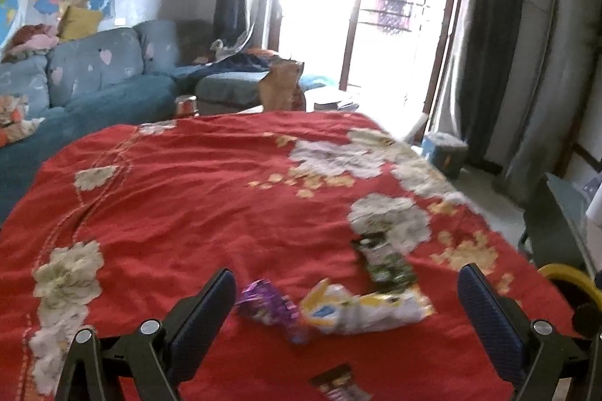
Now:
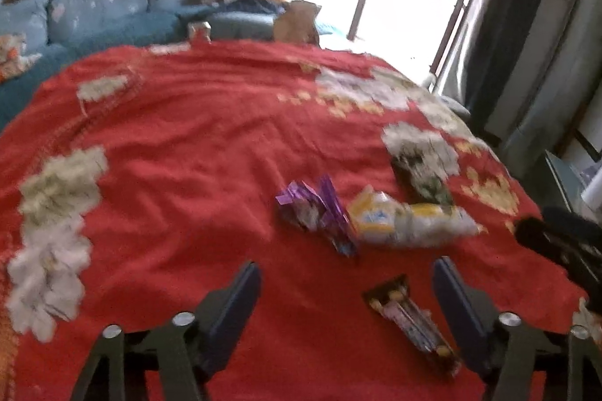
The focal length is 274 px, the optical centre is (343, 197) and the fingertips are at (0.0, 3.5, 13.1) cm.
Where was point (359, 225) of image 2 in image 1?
[308, 318]
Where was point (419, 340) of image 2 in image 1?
out of view
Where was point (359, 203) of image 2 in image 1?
[312, 298]
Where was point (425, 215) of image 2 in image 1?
[372, 304]
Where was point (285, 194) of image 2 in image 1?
[246, 291]
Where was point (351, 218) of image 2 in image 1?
[303, 311]
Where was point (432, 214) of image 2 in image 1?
[379, 303]
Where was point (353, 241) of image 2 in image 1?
[305, 332]
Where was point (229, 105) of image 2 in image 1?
[204, 197]
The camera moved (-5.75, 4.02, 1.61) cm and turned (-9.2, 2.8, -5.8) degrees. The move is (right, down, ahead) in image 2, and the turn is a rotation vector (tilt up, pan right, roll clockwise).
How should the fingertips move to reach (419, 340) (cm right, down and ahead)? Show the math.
Match in image 1: out of view, so can't triangulate
Estimated depth ≈ 14.7 cm
Right of the camera ≈ 4.7 cm
Down from the camera ≈ 8.8 cm
From the fingertips = (right, down, depth) - fingertips = (4.7, 8.8, 14.7) - (0.0, 3.5, 13.1) = (4.7, 5.3, 1.6) cm
Between the fingers? no
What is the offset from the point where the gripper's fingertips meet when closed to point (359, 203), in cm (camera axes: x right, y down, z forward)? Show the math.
Match in image 1: (312, 298)
Lens distortion: small
Corrected for the turn = (312, 298) rotated by (9.2, -2.8, 5.8) degrees = (292, 247)
Shift in x = 292 - 359 = -67 px
Pixels from centre = 292 - 343 = -51 px
Depth = (focal length · move right - pixels from centre · move ahead) / shift = (274 · (-5.75) - (-51) · 1.61) / (-67) = (-1575.5 - (-82.11)) / (-67) = -1493.39 / (-67) = 22.3 cm
Right of the camera = (x - centre x) · depth / focal length = (359 - 343) · 22.3 / 274 = 1.3 cm
Down from the camera = (y - centre y) · depth / focal length = (203 - 197) · 22.3 / 274 = 0.5 cm
From the fingertips = (right, down, depth) - fingertips = (1.3, 0.5, 22.3) - (0.0, 3.5, 13.1) = (1.3, -3.0, 9.2) cm
Between the fingers? no
